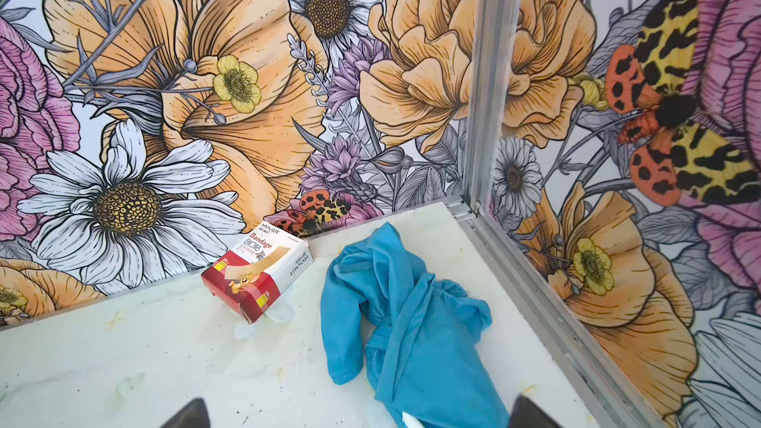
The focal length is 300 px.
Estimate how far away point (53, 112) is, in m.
0.376
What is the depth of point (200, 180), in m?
0.466
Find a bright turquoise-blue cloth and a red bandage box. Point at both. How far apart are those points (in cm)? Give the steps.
Bright turquoise-blue cloth: pixel (428, 378), depth ≈ 29.5 cm
Red bandage box: pixel (263, 264), depth ≈ 45.6 cm
Difference in the image plane ≈ 23.0 cm
Depth difference = 45.6 - 29.5 = 16.1 cm
Distance = √(difference in the image plane² + depth difference²) = √(23.0² + 16.1²) = 28.1 cm
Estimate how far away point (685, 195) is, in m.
0.250
